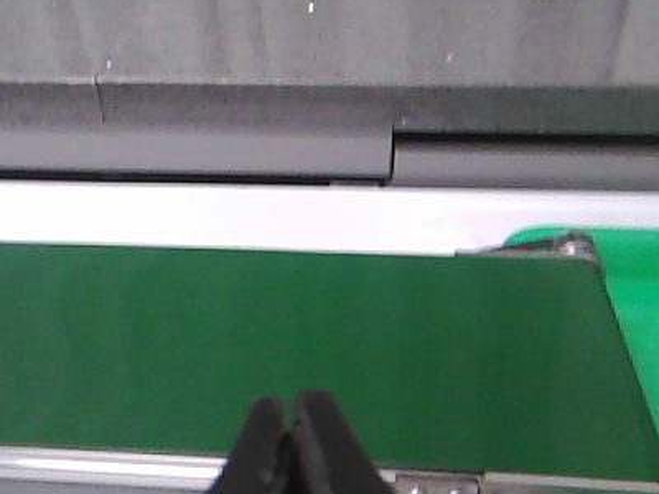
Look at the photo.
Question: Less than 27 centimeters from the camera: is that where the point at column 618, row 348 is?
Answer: Nope.

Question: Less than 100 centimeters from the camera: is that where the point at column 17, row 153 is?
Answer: Yep.

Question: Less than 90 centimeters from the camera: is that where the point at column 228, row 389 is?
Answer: Yep.

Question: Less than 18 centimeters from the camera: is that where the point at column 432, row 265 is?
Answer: Nope.

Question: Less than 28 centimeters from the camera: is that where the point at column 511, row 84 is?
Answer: Nope.

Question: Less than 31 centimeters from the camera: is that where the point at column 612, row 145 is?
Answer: Nope.

